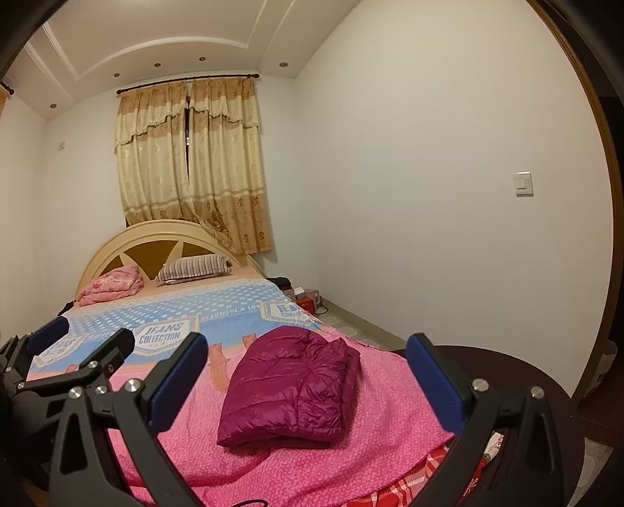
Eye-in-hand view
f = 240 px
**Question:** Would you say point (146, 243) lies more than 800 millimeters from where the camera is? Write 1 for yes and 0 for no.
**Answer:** 1

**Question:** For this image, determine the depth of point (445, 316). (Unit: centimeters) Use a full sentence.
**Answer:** Point (445, 316) lies at roughly 112 centimeters from the camera.

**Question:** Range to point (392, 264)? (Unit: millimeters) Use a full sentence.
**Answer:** Point (392, 264) appears at a camera distance of 1463 millimeters.

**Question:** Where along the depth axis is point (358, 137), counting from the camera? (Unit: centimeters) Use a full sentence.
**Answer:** The camera sees point (358, 137) at a depth of 149 centimeters.

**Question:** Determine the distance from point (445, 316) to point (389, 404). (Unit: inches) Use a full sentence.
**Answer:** A string stretched from point (445, 316) to point (389, 404) would measure 39 inches.

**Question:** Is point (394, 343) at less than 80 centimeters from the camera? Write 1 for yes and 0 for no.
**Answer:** 0

